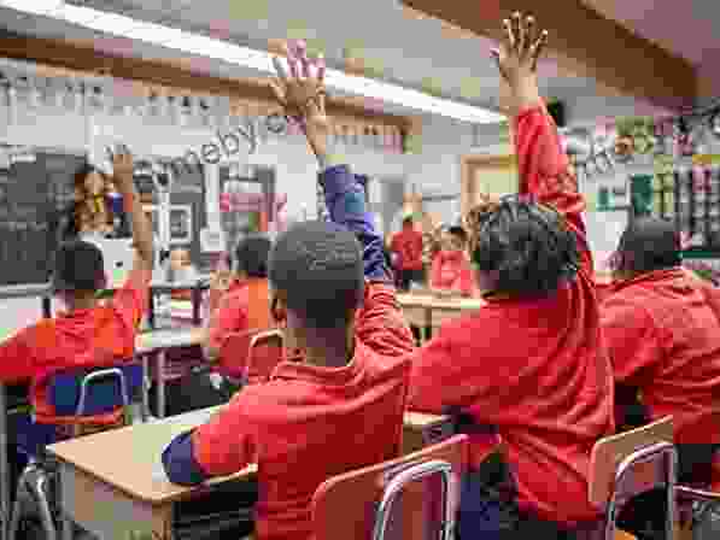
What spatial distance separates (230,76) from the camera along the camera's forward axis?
6.55m

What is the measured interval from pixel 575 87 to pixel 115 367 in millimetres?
6291

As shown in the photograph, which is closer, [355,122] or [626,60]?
[626,60]

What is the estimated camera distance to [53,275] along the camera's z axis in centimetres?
236

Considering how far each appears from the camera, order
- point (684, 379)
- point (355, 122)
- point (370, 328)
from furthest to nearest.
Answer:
point (355, 122)
point (684, 379)
point (370, 328)

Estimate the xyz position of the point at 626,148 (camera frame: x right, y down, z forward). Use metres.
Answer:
(2.68, -1.22, 6.89)

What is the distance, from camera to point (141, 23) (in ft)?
11.5

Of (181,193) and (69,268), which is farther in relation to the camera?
(181,193)

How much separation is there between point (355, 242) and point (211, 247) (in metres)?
5.41

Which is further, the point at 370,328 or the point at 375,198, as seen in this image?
the point at 375,198

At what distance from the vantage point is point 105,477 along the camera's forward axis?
128 cm

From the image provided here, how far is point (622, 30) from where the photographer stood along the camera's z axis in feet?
16.3

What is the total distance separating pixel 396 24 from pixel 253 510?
13.8 ft

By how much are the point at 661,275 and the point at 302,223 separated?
45.6 inches

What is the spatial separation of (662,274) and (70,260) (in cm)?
185

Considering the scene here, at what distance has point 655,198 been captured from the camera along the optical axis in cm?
669

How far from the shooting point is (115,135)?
5.73m

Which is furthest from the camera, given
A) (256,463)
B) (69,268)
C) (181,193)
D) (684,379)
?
(181,193)

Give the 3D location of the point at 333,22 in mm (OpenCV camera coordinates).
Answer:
(-185, -1722, 4724)

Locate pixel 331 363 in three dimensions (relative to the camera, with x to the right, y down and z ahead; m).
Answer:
(-0.05, 0.16, 1.16)

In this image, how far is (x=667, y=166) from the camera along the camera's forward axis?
663cm

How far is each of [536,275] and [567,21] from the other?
3.40 metres

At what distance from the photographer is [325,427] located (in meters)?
1.11
